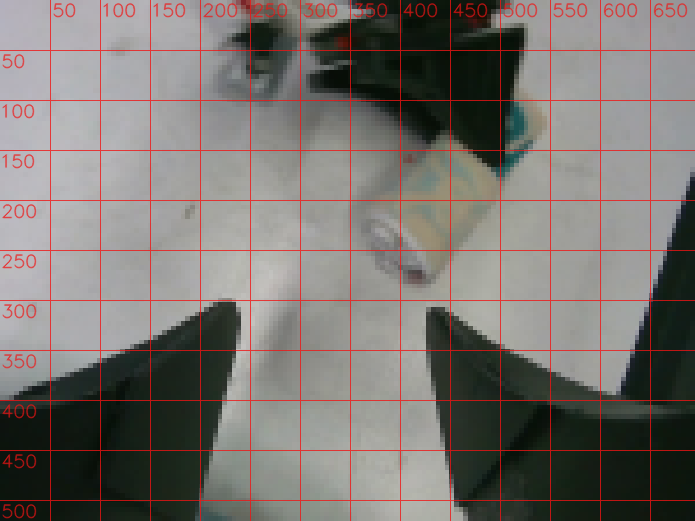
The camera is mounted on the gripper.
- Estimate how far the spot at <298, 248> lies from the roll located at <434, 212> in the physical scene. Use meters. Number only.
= 0.10
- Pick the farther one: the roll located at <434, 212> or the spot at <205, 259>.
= spot at <205, 259>
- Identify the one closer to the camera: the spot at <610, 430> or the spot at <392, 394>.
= spot at <610, 430>
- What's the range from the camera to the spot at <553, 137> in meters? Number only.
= 0.33
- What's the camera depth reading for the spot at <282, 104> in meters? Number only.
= 0.32
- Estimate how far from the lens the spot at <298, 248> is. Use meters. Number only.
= 0.31
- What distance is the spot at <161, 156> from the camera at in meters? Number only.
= 0.30
